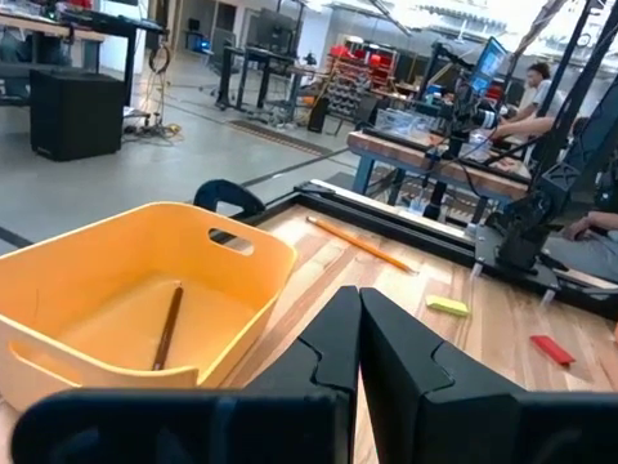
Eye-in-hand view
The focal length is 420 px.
<question>Please tell me the depth of the spot at pixel (613,358) as seen from the camera. Give it in mm.</question>
<answer>469 millimeters or so.</answer>
<question>Could you estimate how far the spot at pixel (457,34) is from the camera (mm)?</question>
<answer>It's 4378 millimeters away.</answer>
<question>From where the camera stands, is the spot at pixel (563,289) or the spot at pixel (165,291) closer?</question>
<answer>The spot at pixel (165,291) sits closer.</answer>
<question>Along the viewing direction, how far away is the spot at pixel (234,329) (mm)?</question>
<answer>363 millimeters.</answer>
<question>camera to the spot at pixel (25,161) distance pls
Give it in mm.</question>
<answer>That's 2801 millimeters.</answer>
<question>I'd like the distance from the camera to the spot at pixel (290,328). Give it in mm.</question>
<answer>About 390 millimeters from the camera.</answer>
<question>How far would I have to move to get from the spot at pixel (234,329) to the spot at pixel (613,358) in a straight line (mm)?</question>
<answer>Roughly 440 millimeters in a straight line.</answer>
